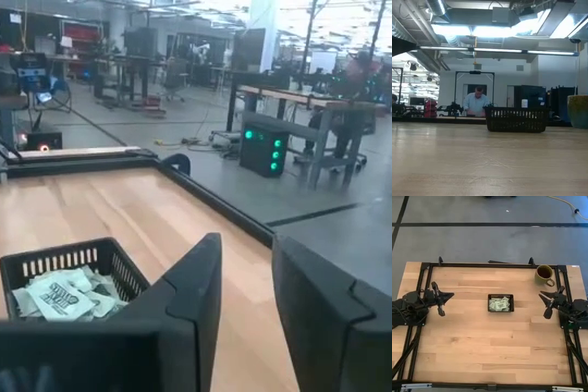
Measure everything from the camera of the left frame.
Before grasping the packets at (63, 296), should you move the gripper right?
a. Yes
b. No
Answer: b
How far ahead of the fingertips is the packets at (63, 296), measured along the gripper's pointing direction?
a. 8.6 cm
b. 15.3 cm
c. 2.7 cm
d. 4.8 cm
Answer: b
